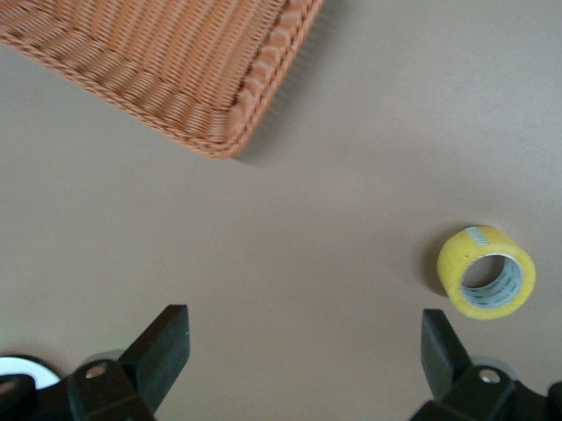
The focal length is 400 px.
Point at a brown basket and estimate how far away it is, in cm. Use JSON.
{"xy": [180, 26], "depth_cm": 43.3}
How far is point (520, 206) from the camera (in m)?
0.516
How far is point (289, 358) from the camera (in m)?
0.573
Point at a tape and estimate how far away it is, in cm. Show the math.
Position in the image: (499, 298)
Edge pixels: (450, 238), (518, 307)
Size in the image = sqrt((518 - 450)^2 + (307 - 238)^2) = 97 px
Physical size ≈ 12.1 cm
Distance from the camera = focal length * physical size / size in the image = 400 * 12.1 / 97 = 49.9 cm
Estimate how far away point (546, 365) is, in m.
0.593
